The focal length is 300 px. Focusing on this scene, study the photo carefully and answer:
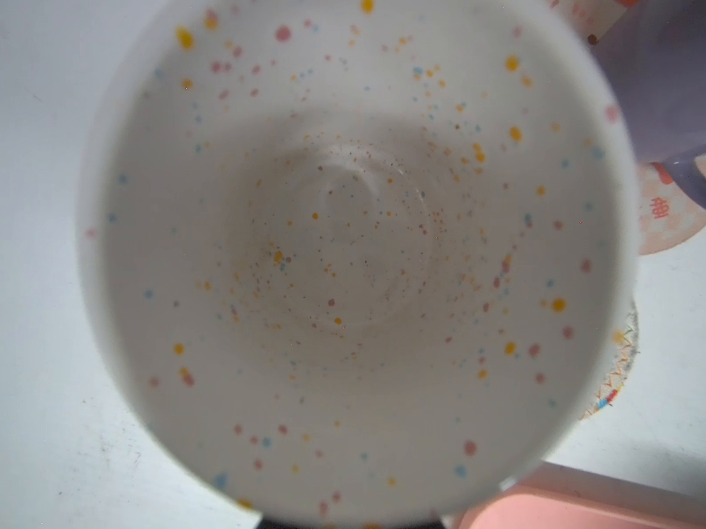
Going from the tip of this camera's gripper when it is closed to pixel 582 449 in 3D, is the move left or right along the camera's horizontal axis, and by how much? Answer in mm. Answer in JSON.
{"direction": "right", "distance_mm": 144}

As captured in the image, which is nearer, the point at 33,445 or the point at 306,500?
the point at 306,500

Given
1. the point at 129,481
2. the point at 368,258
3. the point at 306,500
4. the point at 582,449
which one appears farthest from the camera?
the point at 582,449

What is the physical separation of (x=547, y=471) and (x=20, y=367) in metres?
0.304

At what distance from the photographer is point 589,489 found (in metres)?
0.188

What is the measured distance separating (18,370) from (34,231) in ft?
0.226

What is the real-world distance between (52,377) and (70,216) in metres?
0.081

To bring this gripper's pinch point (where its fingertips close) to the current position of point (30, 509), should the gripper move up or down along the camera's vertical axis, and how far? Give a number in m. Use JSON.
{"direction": "down", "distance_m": 0.073}

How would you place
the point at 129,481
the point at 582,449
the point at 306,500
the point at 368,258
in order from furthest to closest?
the point at 582,449 → the point at 129,481 → the point at 368,258 → the point at 306,500

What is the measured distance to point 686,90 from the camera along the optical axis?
12.6 cm

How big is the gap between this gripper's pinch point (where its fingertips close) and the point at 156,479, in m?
0.139

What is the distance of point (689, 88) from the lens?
125 mm

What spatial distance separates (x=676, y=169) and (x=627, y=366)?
112mm

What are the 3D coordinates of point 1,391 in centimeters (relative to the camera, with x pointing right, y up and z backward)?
(-18.4, -6.2, -15.3)

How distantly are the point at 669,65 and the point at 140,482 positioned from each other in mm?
316

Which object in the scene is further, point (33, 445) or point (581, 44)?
point (581, 44)

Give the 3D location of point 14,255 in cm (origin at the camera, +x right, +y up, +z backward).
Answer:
(-17.8, 0.4, -15.2)

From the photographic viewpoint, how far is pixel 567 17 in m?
0.179

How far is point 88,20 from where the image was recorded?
15.3cm

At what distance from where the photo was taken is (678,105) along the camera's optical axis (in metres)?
0.132

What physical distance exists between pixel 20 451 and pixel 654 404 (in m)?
0.369

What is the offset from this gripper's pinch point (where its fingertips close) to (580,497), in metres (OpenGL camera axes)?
(0.139, -0.083, -0.089)

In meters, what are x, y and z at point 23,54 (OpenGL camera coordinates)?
(-0.174, 0.104, -0.150)

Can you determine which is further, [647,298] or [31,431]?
[647,298]

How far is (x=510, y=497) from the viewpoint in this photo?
0.175 m

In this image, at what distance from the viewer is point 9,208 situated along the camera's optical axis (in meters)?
0.151

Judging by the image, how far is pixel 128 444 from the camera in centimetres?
16.0
